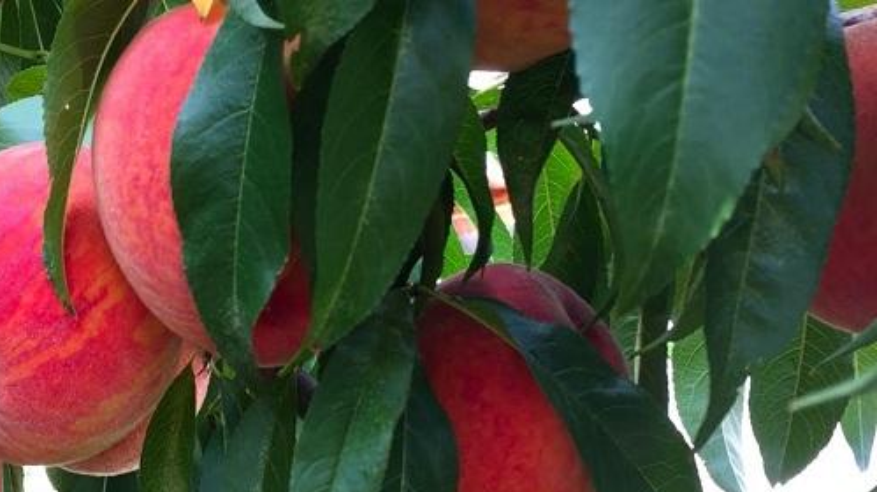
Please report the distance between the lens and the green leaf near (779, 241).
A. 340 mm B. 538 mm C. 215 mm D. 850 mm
B. 538 mm
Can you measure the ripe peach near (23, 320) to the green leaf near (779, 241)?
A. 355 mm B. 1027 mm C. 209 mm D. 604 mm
C. 209 mm
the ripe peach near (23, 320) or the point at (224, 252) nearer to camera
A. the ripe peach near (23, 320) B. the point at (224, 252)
B. the point at (224, 252)
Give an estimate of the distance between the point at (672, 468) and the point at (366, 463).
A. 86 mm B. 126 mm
A. 86 mm
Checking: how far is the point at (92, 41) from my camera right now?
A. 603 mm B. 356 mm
A. 603 mm
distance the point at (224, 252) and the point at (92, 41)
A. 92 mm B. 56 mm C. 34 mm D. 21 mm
A. 92 mm
